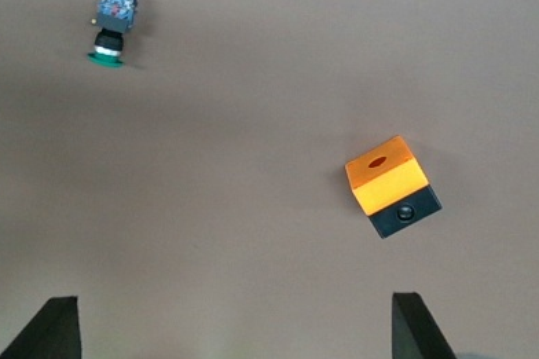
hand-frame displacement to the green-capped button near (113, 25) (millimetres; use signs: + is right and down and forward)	(-148, -101, 401)
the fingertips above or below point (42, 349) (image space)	above
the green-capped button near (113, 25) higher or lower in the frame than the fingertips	higher
